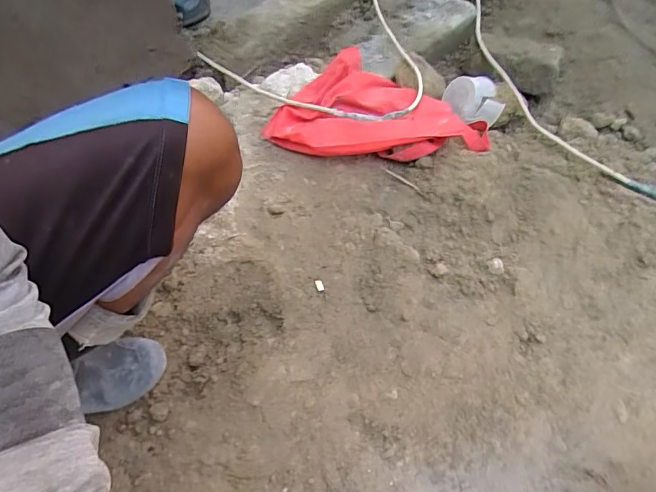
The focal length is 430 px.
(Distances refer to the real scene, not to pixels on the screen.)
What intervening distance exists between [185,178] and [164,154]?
0.094 ft

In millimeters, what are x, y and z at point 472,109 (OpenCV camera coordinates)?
(289, -272, 858)

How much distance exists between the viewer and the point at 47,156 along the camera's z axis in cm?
34.6

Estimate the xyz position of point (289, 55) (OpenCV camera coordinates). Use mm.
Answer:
(-91, -446, 1004)

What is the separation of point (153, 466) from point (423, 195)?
0.579 meters

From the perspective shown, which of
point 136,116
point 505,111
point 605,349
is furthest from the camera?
point 505,111

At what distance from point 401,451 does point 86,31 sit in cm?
81.2

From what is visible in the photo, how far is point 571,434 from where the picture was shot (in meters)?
0.539

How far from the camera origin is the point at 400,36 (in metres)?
1.009

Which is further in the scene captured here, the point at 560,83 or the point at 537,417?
the point at 560,83

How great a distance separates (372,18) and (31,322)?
39.18 inches

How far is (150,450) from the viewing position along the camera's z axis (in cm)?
57.2

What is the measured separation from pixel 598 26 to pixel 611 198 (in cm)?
48.1

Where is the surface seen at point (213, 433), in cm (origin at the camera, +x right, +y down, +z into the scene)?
(-15.2, 24.9, 57.0)

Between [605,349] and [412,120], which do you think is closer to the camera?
[605,349]

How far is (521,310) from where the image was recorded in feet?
2.081

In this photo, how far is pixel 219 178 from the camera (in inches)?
15.85

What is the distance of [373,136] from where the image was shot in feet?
2.457

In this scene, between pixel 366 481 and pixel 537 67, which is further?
pixel 537 67

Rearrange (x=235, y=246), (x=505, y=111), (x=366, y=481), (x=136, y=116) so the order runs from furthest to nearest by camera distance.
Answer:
(x=505, y=111) → (x=235, y=246) → (x=366, y=481) → (x=136, y=116)

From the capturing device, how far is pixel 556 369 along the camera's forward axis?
1.917 ft

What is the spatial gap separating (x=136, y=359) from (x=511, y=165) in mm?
706

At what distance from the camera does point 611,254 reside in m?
0.671
